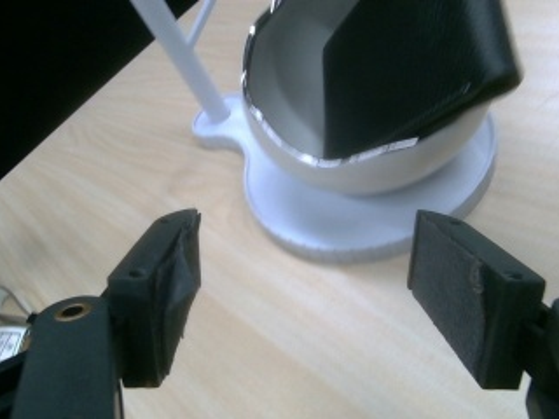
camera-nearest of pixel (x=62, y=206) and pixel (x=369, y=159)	Pixel (x=369, y=159).
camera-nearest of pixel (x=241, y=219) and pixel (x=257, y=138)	Pixel (x=257, y=138).
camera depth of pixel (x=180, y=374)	23cm.
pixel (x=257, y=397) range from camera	20cm.
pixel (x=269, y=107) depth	22cm.
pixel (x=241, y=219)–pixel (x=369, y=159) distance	13cm.
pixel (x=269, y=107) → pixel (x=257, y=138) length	2cm.
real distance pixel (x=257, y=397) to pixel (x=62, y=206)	29cm.
